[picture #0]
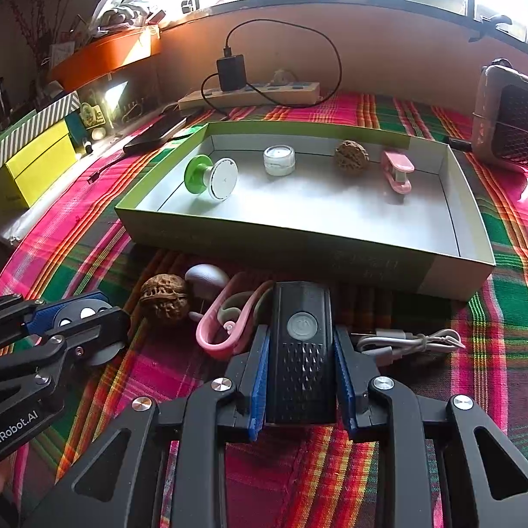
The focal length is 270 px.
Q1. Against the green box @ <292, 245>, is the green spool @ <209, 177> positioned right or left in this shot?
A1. Left

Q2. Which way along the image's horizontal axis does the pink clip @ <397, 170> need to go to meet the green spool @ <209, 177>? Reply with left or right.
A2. Left

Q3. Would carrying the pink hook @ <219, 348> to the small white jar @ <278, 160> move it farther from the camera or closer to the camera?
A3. Farther

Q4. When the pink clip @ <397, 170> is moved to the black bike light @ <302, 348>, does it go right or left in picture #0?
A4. Left

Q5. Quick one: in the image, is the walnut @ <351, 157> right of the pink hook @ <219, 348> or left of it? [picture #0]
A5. Right

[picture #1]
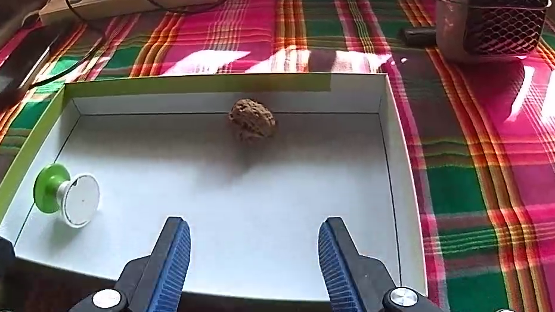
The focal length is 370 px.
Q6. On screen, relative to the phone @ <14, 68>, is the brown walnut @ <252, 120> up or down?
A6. Down

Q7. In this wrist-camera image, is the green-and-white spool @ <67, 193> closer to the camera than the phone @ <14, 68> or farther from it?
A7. Closer

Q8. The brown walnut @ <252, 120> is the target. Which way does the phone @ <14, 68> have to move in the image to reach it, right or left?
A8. Right

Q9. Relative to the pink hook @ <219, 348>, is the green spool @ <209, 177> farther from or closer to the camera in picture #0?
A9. Farther

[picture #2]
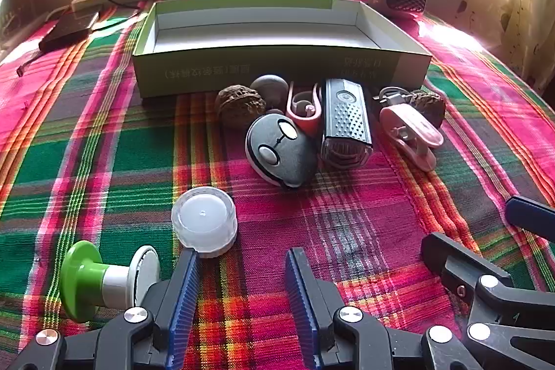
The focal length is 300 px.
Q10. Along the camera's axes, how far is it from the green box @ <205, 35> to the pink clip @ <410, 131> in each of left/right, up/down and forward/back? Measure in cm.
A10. 14.1 cm to the right, 11.9 cm down, 12.1 cm back

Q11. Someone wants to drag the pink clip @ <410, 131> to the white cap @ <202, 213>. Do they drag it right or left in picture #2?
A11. Left

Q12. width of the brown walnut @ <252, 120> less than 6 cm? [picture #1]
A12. Yes

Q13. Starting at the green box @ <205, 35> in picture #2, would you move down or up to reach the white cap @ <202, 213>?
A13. Down

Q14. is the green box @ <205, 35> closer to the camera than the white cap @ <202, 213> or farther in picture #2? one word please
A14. Farther

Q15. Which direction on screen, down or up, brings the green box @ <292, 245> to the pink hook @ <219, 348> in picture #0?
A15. Down

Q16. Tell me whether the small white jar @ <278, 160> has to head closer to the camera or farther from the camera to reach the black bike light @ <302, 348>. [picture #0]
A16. Closer

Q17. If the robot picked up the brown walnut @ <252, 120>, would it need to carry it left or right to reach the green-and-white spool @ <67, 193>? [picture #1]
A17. Left

